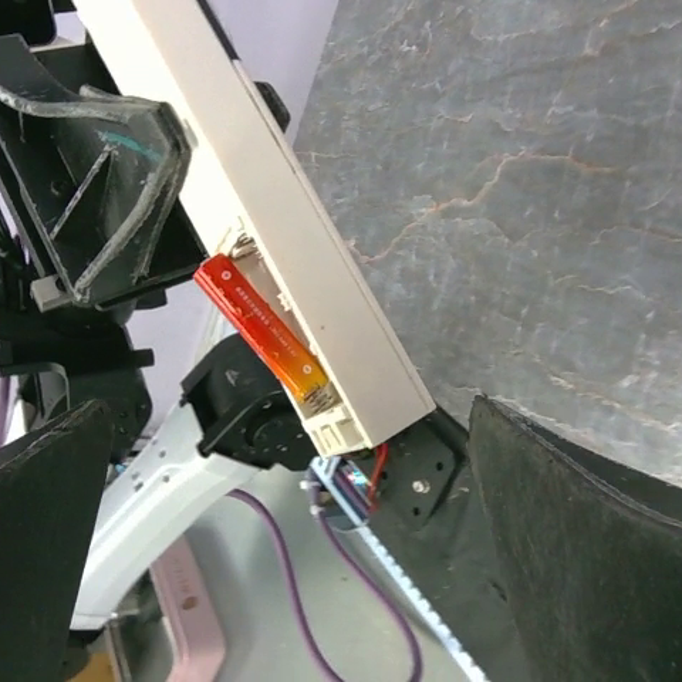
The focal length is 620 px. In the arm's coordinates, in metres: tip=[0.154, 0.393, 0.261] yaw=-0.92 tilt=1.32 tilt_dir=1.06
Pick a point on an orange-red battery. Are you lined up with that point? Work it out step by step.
Orange-red battery: pixel (263, 330)
Going straight down, the gripper lands at: (319, 415)
Gap right in the picture ~ -0.004 m
Gap up in the picture ~ 0.021 m
Picture right, in the arm's axes = (cos(yaw), sin(yaw)) = (cos(-0.92), sin(-0.92)) = (0.606, -0.796)
Picture up, in the arm's axes = (-sin(yaw), cos(yaw)) = (0.796, 0.606)
Move = gap right * picture right + gap up * picture up = -0.004 * (0.606, -0.796) + 0.021 * (0.796, 0.606) = (0.014, 0.016) m
Target = tip + move = (0.154, 0.393) + (0.014, 0.016) = (0.168, 0.409) m
Length of the move = sqrt(0.014**2 + 0.016**2) = 0.021 m
Lined up (within 0.02 m)? 0.021 >= 0.02, so no
